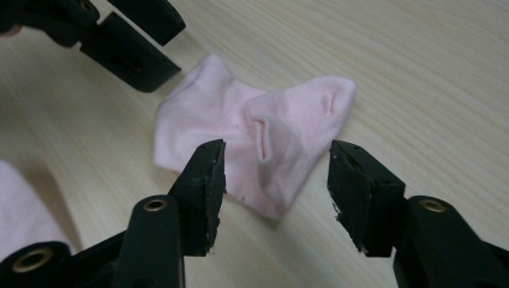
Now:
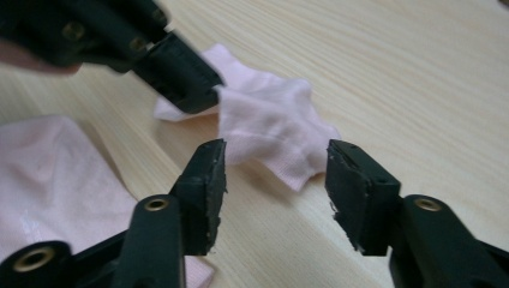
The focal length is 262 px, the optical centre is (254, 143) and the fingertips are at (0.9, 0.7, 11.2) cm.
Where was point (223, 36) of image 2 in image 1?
[217, 46]
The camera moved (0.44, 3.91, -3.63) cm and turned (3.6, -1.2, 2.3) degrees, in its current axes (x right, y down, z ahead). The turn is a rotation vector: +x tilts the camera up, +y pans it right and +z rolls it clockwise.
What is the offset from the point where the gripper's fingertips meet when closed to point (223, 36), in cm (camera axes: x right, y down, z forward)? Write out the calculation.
Same point in image 1: (217, 46)
Lens distortion: small
Without the rotation = (217, 46) rotated by (-3.6, 1.2, -2.3) degrees = (220, 66)
Shift in y = 66 − 36 = 30 px
Pixels from centre = 66 − 143 = -77 px
Depth = (focal length × move down − pixels from centre × move ahead) ÷ shift = (262 × 3.91 − (-77) × (-3.63)) ÷ 30 = (1024.42 − 279.51) ÷ 30 = 744.91 ÷ 30 = 24.8 cm
Right of the camera = (x − centre x) × depth ÷ focal length = (223 − 254) × 24.8 ÷ 262 = -2.9 cm
Down from the camera = (y − centre y) × depth ÷ focal length = (36 − 143) × 24.8 ÷ 262 = -10.1 cm
Offset = (right, down, depth) − fingertips = (-2.9, -10.1, 24.8) − (0.9, 0.7, 11.2) = (-3.8, -10.8, 13.6) cm
Would closing now pinch that exact spot? no
